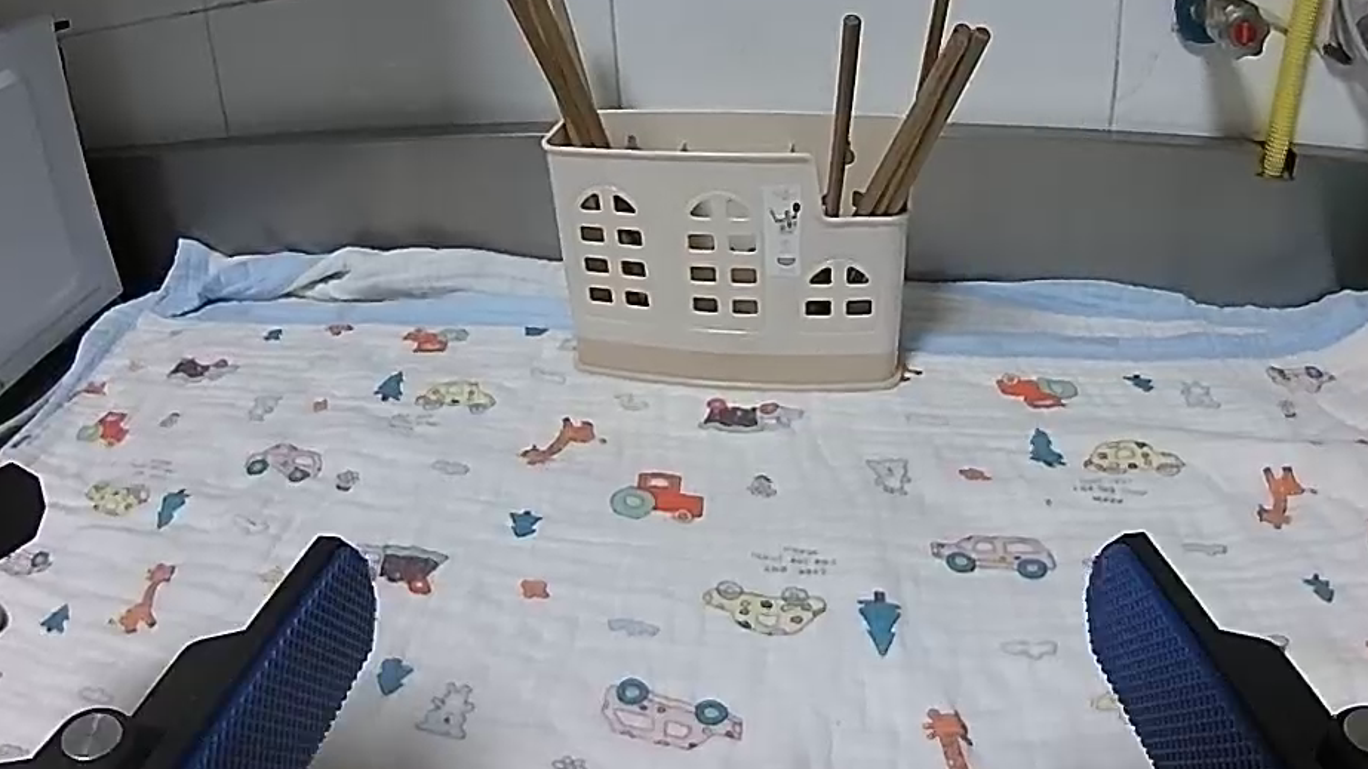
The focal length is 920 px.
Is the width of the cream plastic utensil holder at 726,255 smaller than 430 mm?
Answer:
Yes.
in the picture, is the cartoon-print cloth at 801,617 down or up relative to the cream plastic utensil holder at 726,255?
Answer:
Down.
